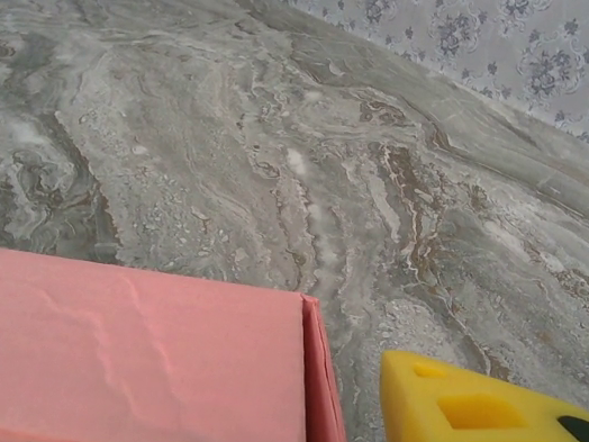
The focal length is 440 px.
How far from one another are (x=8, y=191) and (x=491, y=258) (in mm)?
305

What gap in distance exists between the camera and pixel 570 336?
0.767 ft

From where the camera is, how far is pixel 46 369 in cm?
6.6

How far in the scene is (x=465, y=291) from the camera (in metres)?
0.252

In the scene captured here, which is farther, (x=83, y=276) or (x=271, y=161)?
(x=271, y=161)

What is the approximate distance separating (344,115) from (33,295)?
0.343m

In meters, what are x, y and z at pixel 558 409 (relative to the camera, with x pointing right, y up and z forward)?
(0.039, -0.028, 0.064)

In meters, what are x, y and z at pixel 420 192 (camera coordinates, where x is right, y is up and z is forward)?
(0.093, 0.021, 0.318)

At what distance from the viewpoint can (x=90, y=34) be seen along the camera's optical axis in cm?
46.5

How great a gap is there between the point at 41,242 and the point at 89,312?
0.664ft

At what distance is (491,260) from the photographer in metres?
0.272

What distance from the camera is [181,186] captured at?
29.7cm

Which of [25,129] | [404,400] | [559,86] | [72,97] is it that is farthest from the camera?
[559,86]

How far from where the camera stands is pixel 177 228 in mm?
267

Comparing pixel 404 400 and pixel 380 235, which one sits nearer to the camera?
pixel 404 400

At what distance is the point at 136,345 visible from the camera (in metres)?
0.071

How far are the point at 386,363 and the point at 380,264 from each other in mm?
177

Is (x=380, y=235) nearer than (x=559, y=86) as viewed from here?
Yes

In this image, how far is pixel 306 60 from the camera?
47.4cm

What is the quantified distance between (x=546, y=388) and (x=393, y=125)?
24.5 centimetres

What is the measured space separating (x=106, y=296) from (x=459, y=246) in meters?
0.243

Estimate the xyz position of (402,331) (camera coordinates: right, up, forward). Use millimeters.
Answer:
(57, -57, 227)

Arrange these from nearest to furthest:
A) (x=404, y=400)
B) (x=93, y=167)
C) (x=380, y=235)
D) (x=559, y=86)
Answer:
(x=404, y=400) → (x=380, y=235) → (x=93, y=167) → (x=559, y=86)
